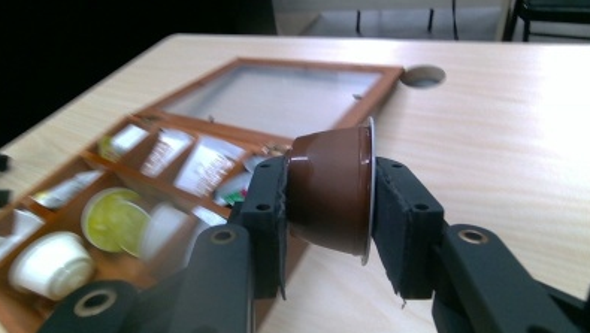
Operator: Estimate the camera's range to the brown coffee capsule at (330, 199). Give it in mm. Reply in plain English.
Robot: Its depth is about 96 millimetres.
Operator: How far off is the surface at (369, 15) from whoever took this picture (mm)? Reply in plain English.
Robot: 2102 millimetres from the camera.
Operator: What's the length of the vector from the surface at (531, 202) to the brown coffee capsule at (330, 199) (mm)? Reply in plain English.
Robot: About 213 millimetres.
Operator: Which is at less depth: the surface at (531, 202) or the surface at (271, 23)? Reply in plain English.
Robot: Should be the surface at (531, 202).
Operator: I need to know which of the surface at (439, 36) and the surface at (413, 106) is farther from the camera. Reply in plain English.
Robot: The surface at (439, 36) is further.
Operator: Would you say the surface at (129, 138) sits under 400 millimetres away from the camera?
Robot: Yes
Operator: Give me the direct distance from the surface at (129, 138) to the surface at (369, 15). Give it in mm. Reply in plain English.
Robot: The distance is about 2107 millimetres.
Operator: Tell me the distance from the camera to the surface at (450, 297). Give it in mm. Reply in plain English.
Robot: The depth is 69 millimetres.
